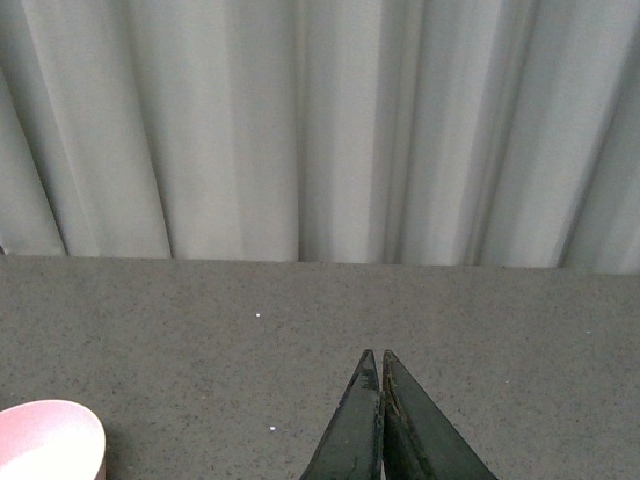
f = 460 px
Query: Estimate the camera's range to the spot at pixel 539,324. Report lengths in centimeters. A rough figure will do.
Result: 53 cm or so.
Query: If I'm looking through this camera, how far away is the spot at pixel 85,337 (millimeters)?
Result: Looks like 499 mm.
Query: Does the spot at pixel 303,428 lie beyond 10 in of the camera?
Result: Yes
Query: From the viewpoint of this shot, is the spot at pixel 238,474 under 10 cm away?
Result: No
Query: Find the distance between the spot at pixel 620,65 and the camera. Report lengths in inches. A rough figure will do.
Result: About 20 in.
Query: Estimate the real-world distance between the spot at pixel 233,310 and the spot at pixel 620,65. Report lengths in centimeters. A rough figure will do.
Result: I'd say 51 cm.
